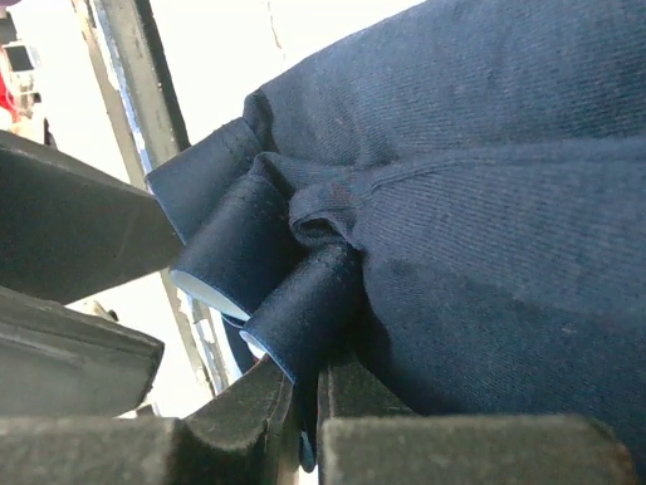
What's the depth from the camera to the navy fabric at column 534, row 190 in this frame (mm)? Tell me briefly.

It's roughly 77 millimeters from the lens.

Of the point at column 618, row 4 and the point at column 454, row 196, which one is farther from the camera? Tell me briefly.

The point at column 454, row 196 is deeper.

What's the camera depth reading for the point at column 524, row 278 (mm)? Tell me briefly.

Somewhere near 80 millimeters.

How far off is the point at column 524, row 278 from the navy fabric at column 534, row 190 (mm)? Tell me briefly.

I get 14 millimeters.

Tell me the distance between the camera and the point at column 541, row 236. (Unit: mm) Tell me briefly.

I'd estimate 76 millimeters.

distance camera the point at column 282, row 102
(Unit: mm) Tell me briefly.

Its depth is about 126 millimeters.

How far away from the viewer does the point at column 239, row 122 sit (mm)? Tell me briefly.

Looks like 132 millimeters.

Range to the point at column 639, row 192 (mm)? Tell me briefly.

That's 67 millimeters.

